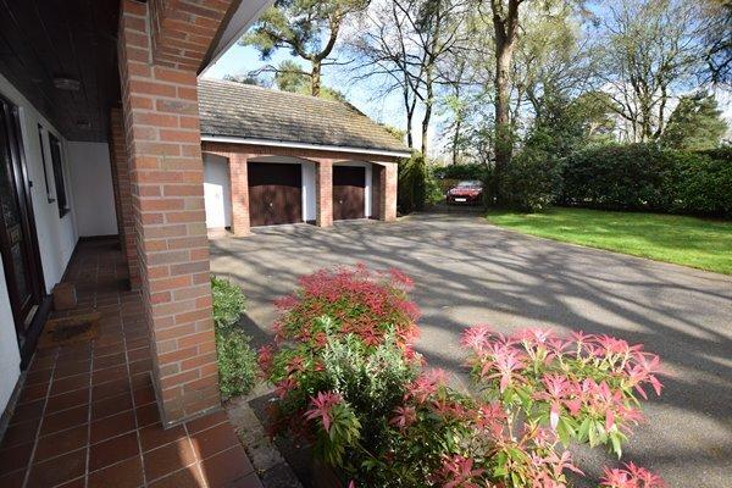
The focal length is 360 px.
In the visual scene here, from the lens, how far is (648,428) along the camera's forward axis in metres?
2.64

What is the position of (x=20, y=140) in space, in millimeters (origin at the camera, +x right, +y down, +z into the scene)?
(-4234, -1262, 4391)

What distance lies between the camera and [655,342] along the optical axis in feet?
13.3

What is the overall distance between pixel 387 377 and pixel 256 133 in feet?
34.8

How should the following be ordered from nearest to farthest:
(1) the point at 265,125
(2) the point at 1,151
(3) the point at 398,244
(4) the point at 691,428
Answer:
(4) the point at 691,428 → (2) the point at 1,151 → (3) the point at 398,244 → (1) the point at 265,125

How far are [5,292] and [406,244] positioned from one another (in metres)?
7.92

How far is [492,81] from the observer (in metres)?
20.4

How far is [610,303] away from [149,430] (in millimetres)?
5807

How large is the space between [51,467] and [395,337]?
86.3 inches

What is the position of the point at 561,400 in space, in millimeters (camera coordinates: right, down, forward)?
(677, 542, 1239)

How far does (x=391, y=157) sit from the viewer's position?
14.5 meters

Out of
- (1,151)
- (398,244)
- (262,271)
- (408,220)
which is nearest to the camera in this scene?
(1,151)

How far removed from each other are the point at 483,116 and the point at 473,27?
6422 millimetres

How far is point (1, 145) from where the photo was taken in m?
3.84

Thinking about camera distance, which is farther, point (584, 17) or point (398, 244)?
point (584, 17)

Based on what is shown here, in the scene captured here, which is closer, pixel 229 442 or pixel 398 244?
pixel 229 442

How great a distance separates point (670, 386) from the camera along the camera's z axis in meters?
3.20

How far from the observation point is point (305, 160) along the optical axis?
12.6 m

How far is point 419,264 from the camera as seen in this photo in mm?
7613

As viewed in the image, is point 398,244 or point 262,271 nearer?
point 262,271

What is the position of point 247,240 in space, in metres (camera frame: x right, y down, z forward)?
(-3.38, -0.09, 10.18)

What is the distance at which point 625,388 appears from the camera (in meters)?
1.34

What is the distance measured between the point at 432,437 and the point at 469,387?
1.82 metres
